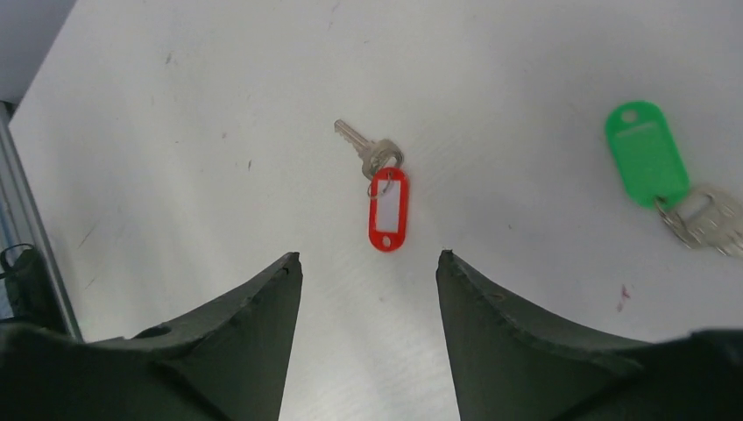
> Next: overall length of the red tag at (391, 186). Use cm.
~4.8 centimeters.
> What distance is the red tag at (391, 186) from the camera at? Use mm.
~218 millimeters.
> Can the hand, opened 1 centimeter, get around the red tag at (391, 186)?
No.
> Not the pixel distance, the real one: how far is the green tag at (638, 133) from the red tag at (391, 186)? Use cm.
~12.0 centimeters.
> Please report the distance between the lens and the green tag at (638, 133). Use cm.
~16.3 centimeters.
